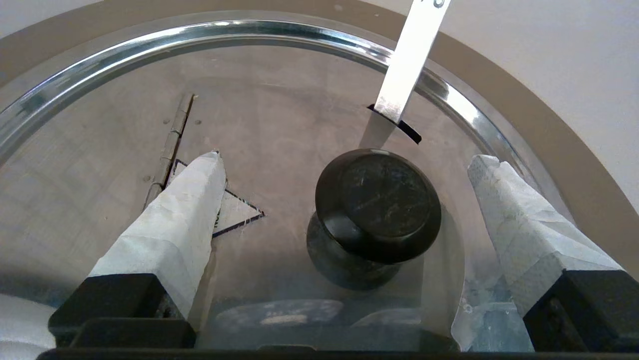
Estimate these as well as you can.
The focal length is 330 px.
> Find the depth of the surface at x=310, y=26. I need it in metres. Answer in JSON.
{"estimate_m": 0.187}
> distance from the surface at x=310, y=26 to the surface at x=168, y=26 in metres? Answer in JSON.
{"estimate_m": 0.076}
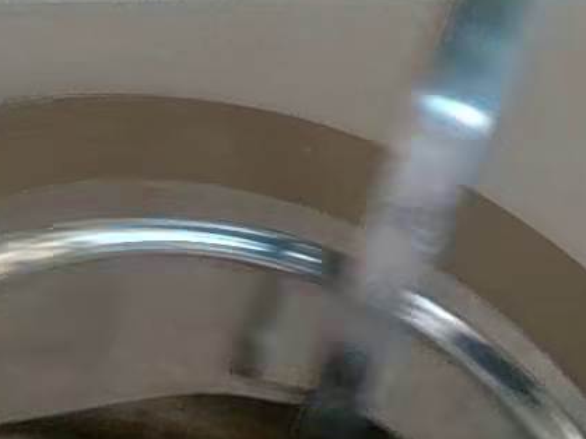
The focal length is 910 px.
> Find the depth of the surface at x=153, y=188. I need it in metres. Answer in JSON.
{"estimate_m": 0.248}
> distance from the surface at x=230, y=176 to the surface at x=318, y=204 in metres? Answer in JSON.
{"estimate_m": 0.026}
